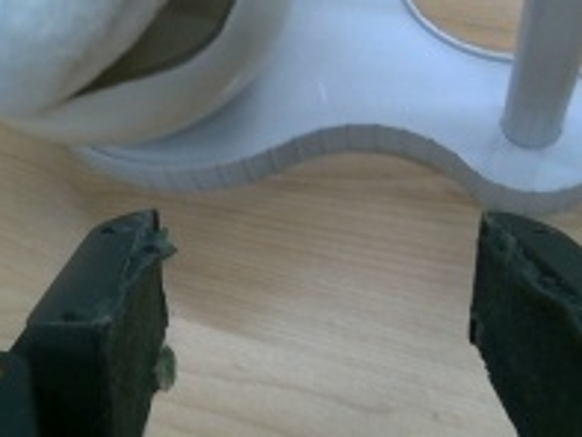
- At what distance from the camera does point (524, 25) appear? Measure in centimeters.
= 18.3
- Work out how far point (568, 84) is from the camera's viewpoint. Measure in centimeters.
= 19.6
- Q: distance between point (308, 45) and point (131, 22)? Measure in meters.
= 0.110
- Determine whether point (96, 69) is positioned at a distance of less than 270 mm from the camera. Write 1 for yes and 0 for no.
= 1
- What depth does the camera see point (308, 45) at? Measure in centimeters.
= 26.1
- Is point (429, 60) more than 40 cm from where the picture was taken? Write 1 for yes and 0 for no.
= 0
